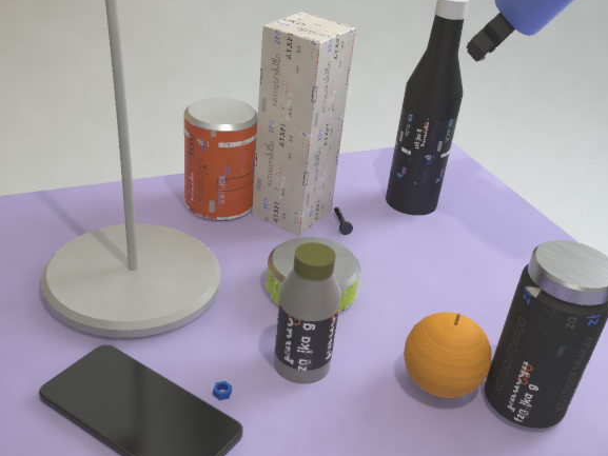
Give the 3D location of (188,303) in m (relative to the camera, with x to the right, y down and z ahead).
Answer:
(-0.098, 0.064, 0.598)

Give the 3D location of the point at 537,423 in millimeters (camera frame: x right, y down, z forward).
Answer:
(178, 149, 527)

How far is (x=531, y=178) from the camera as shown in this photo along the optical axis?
8.280 feet

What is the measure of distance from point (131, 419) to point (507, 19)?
42.4 cm

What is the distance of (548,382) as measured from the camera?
1.653 feet

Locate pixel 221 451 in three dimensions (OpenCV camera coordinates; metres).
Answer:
(-0.057, 0.155, 0.485)

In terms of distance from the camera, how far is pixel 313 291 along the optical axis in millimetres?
512

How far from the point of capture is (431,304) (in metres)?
0.66

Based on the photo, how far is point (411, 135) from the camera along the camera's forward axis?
29.26 inches

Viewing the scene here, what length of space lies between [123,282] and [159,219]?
133mm

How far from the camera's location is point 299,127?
2.208ft

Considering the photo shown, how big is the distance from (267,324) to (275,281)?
0.04 metres

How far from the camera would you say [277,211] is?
73.4 cm

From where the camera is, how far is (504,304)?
666 mm

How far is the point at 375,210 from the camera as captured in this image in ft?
2.59
